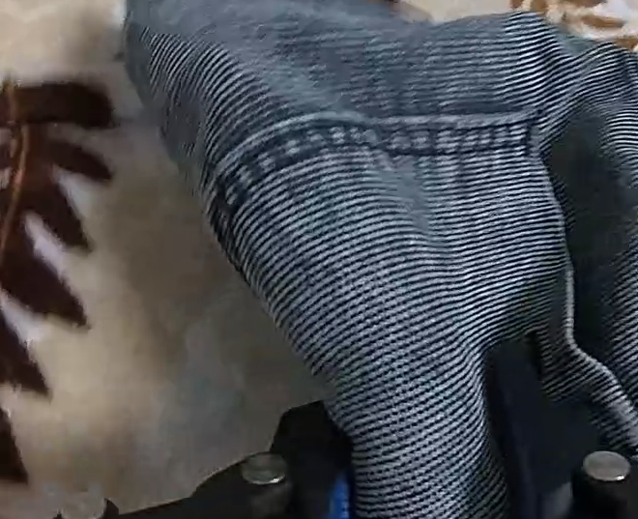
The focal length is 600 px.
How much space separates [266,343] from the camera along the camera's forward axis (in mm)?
151

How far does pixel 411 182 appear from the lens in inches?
4.39

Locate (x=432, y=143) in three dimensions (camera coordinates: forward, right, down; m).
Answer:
(0.117, 0.023, -0.023)

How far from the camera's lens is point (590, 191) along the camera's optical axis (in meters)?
0.125

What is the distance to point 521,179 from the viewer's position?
12.0 centimetres

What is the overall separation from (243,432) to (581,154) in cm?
10.4

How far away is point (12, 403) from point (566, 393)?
121 millimetres

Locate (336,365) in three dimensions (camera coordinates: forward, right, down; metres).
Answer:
(0.096, 0.003, 0.017)

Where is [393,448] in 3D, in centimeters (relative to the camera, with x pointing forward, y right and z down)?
(9.1, 1.1, 3.0)

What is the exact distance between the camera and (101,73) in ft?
0.548

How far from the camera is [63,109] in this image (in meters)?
0.158

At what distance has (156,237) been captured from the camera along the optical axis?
0.503 ft

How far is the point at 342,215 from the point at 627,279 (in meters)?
0.065

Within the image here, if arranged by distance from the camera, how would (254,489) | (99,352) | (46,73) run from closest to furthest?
(254,489) → (99,352) → (46,73)

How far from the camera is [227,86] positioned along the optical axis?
11.3 cm

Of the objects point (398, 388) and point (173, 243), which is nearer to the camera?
point (398, 388)

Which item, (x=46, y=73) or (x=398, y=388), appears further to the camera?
(x=46, y=73)

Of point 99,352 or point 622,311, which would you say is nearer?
point 622,311

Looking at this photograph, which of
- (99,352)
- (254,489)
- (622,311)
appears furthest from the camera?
(99,352)

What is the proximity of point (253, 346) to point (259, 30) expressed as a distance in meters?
0.077

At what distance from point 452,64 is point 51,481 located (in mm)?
130

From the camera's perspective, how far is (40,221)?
0.144 meters

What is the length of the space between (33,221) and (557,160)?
0.132 m
